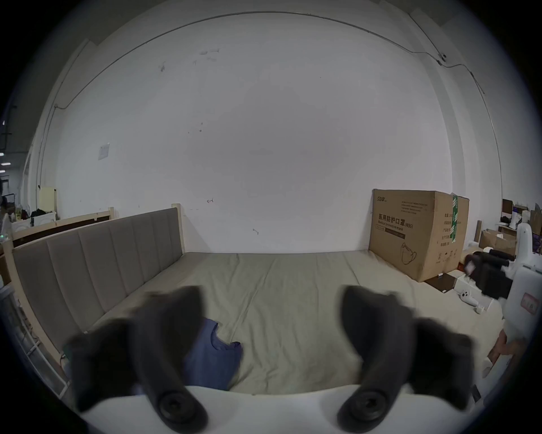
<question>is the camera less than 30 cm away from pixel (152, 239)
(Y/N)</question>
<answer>N</answer>
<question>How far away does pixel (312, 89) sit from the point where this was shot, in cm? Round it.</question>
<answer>Depth: 97 cm.</answer>
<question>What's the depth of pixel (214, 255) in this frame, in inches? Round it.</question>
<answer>Maybe 43 in.</answer>
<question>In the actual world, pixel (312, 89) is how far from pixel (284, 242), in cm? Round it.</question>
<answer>Roughly 123 cm.</answer>
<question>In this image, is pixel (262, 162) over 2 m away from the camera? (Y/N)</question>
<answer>N</answer>
